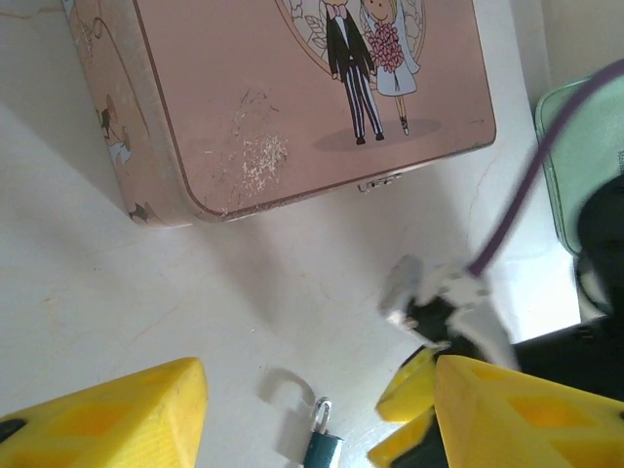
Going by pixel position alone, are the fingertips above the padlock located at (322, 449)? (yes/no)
yes
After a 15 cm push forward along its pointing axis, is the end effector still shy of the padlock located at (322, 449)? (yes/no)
no
